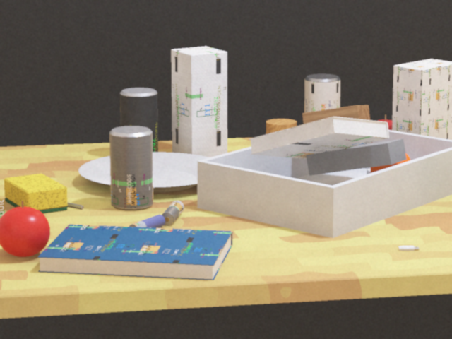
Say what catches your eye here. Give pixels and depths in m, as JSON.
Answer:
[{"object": "block", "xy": [357, 157], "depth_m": 2.311}, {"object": "can", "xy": [131, 168], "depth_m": 2.255}]

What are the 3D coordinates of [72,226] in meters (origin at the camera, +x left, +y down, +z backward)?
(0.220, 0.082, -2.113)

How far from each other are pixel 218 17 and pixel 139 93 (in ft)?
1.112

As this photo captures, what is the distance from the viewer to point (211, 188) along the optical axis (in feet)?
7.430

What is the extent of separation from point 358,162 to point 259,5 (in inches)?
24.72

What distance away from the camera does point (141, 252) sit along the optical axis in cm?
198.7

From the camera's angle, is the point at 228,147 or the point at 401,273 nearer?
the point at 401,273

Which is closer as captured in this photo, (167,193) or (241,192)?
(241,192)

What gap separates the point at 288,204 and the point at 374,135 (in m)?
0.185

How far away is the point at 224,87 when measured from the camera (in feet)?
8.437

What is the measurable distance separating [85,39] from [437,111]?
70.8 cm

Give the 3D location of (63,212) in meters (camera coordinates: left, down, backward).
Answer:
(0.251, 0.066, -2.268)

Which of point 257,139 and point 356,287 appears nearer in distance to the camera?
point 356,287

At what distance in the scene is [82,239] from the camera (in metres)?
2.047

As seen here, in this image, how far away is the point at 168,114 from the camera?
2861mm

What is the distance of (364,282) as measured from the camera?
1951mm

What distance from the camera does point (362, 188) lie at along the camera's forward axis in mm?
2168

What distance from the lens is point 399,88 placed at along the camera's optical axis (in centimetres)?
250.4
